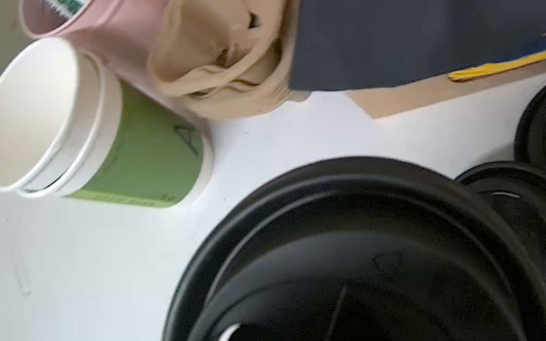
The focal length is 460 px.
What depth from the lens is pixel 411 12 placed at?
227mm

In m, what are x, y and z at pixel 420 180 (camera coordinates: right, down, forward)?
(0.031, 0.002, 0.094)

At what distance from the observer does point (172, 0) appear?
0.34 m

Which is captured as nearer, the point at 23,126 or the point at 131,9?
the point at 23,126

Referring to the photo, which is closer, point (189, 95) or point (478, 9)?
point (478, 9)

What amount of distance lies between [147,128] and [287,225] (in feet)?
0.79

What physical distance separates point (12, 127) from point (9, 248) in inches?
9.06

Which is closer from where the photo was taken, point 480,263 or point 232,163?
point 480,263

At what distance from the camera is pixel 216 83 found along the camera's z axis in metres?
0.27

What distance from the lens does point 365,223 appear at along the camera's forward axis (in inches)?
3.46

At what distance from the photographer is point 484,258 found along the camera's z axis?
0.294ft

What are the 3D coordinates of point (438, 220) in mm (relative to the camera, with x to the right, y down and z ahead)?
(35, 10, 93)

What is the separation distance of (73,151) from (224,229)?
0.654 ft

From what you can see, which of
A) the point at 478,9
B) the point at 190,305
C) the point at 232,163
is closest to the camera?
the point at 190,305

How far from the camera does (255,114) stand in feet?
1.00

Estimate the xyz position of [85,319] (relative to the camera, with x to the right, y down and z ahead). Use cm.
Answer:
(-14.4, 10.9, 41.7)

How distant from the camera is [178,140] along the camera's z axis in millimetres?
343

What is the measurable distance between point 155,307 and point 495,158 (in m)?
0.27

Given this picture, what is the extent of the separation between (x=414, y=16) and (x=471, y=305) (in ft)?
0.59

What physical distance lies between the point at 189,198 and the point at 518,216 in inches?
9.55

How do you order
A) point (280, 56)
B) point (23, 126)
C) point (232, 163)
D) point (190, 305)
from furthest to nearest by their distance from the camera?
point (232, 163)
point (23, 126)
point (280, 56)
point (190, 305)

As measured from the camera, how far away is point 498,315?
3.09 inches

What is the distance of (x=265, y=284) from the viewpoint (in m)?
0.09
